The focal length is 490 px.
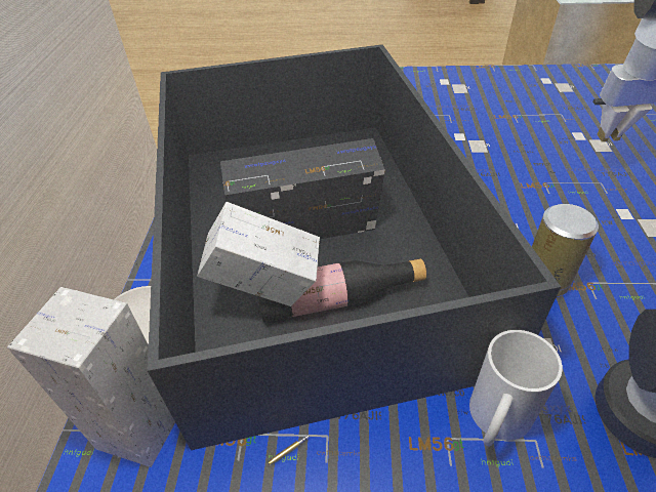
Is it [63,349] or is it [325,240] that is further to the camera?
[325,240]

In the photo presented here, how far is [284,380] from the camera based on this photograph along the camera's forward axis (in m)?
0.495

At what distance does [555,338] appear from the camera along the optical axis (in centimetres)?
64.4

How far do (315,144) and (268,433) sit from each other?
0.589 m

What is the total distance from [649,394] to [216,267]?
0.482 m

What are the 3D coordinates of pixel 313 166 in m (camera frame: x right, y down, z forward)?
(-0.020, -0.109, 0.677)

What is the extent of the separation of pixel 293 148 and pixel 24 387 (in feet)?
2.115

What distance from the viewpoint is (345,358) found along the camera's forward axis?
1.612 ft

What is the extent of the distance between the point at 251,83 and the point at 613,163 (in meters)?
0.680

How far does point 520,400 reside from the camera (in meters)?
0.488

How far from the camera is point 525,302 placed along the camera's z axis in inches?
19.42

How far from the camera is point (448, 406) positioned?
1.910 feet

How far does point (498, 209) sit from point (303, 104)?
50.0cm

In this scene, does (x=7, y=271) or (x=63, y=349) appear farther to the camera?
(x=7, y=271)

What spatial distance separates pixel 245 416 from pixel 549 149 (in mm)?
760

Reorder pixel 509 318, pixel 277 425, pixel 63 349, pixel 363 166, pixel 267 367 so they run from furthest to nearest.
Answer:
pixel 363 166 > pixel 277 425 > pixel 509 318 > pixel 267 367 > pixel 63 349

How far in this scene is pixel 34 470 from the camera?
0.879 m

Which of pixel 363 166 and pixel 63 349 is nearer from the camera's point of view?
pixel 63 349

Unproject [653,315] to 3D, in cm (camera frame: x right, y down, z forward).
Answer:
(32.2, 6.8, 48.7)

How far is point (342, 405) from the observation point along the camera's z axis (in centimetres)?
55.9

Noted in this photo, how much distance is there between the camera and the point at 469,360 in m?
0.551

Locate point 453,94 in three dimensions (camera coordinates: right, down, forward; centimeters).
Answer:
(28.2, -34.0, 110.6)

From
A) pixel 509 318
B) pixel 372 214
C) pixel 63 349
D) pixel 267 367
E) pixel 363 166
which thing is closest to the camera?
pixel 63 349
